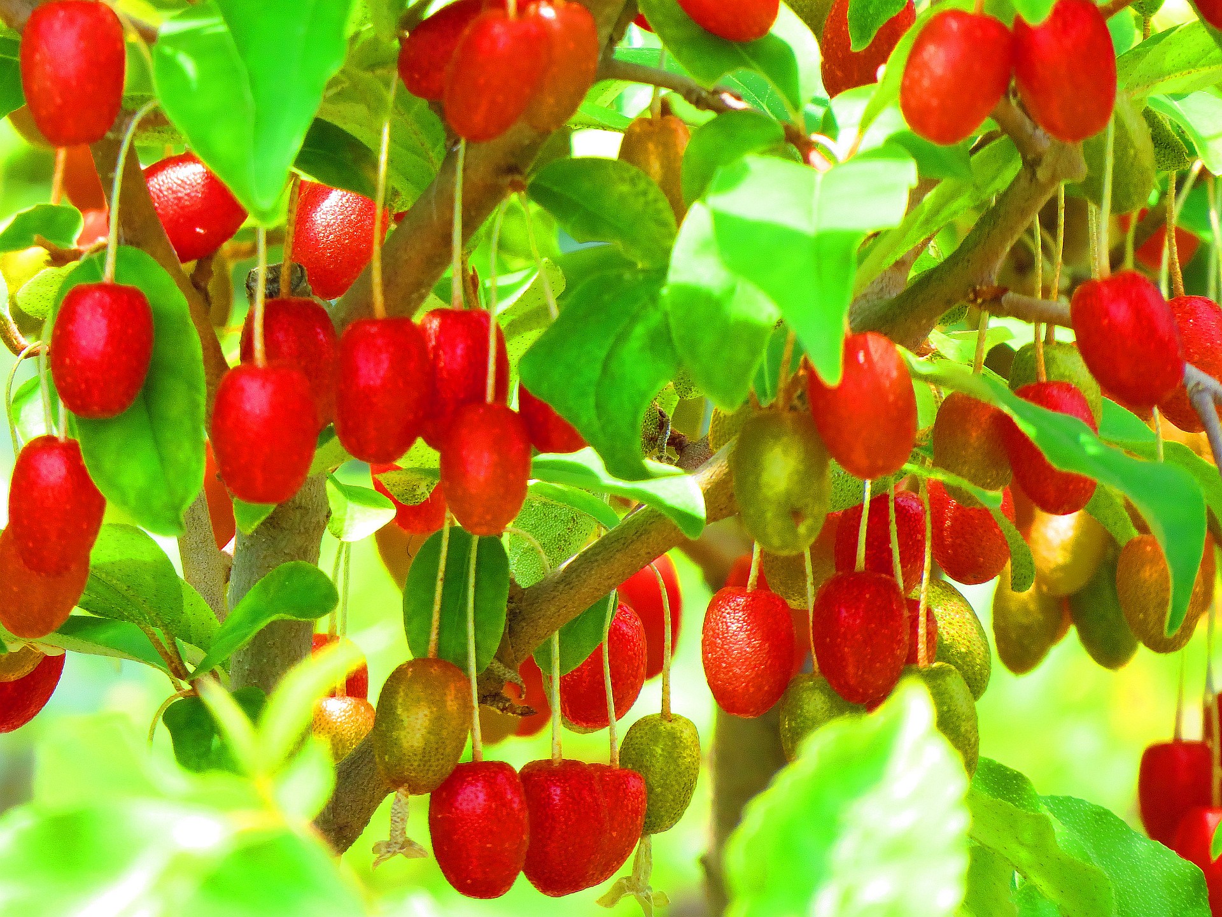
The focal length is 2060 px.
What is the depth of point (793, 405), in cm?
25.2
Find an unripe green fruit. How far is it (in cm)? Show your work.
Pixel: (781, 479)
Endpoints: (775, 411), (786, 553)
Apparent size = √((786 - 775)² + (553 - 411)²) = 142 px
Physical size ≈ 1.7 cm
Depth = focal length × physical size / apparent size = 2060 × 1.7 / 142 = 24.7 cm
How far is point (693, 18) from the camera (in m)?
0.245
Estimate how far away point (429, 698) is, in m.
0.268
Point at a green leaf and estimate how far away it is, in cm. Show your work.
Pixel: (159, 414)
Endpoints: (144, 253), (154, 532)
Apparent size = √((154 - 144)² + (532 - 253)²) = 279 px
Physical size ≈ 3.3 cm
Depth = focal length × physical size / apparent size = 2060 × 3.3 / 279 = 24.4 cm
